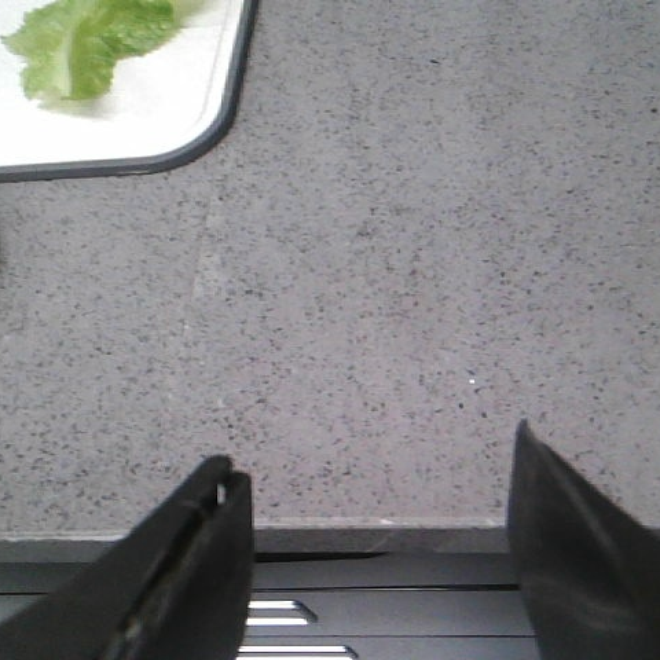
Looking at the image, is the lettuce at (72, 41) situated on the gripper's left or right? The answer is left.
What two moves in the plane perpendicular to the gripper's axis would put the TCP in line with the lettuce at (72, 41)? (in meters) Shift 0.18 m left and 0.08 m up.
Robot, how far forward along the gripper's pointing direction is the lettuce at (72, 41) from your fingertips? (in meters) The lettuce at (72, 41): 0.34 m.
